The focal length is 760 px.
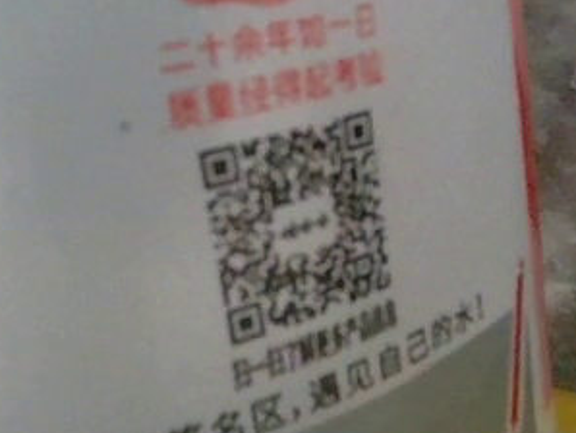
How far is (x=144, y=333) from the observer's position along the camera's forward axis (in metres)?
0.049

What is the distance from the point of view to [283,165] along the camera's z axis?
5.1cm

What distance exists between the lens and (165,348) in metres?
0.050

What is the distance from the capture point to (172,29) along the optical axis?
1.83 inches

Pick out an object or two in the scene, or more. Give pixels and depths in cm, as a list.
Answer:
- labelled bottle (153,176): 4.8 cm

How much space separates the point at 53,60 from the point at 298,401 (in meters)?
0.028

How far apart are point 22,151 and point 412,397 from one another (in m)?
0.034

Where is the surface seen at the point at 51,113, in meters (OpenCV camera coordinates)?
(-0.015, -0.006, 0.045)

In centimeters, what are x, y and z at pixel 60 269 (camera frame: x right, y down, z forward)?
(-1.4, 0.3, 4.7)

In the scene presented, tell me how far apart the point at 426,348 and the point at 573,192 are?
4.1cm

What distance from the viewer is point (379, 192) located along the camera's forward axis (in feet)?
0.182

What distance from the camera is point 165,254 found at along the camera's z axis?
1.93 inches

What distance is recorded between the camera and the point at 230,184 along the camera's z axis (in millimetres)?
50

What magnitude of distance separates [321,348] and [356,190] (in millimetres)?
11

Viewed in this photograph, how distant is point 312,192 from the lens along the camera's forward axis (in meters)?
0.052
